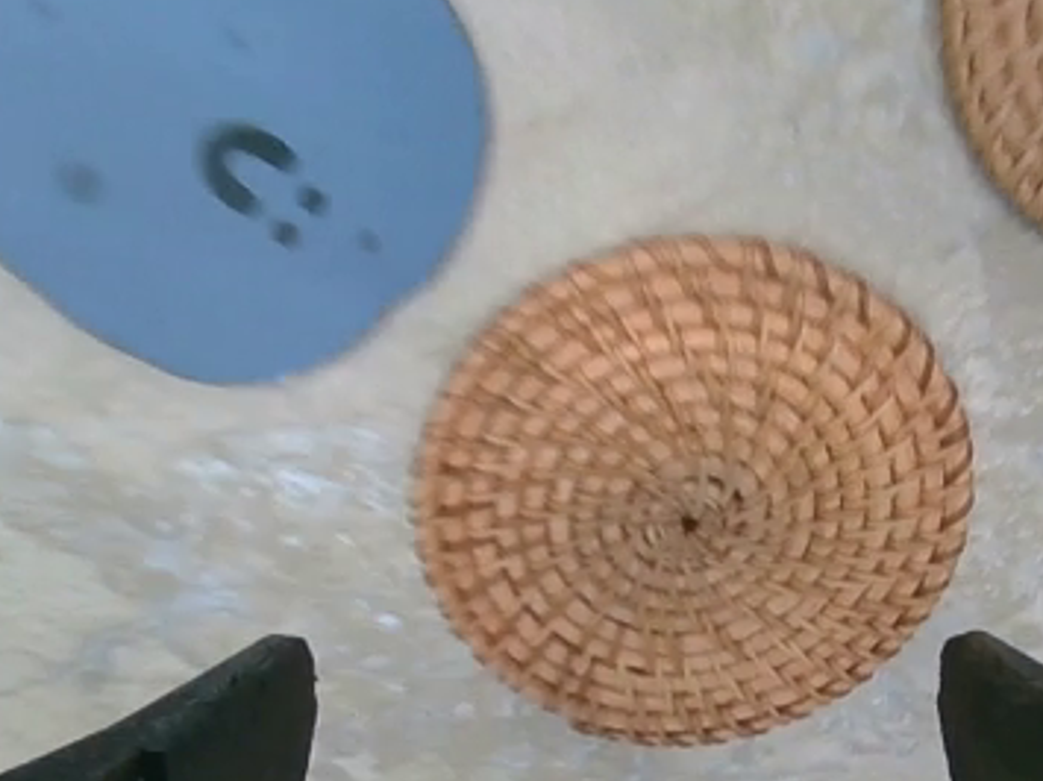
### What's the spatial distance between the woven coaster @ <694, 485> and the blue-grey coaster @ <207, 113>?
107 millimetres

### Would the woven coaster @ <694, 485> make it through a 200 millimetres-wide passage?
yes

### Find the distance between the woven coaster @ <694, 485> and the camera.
222 millimetres

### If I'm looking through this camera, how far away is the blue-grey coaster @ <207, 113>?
187 millimetres

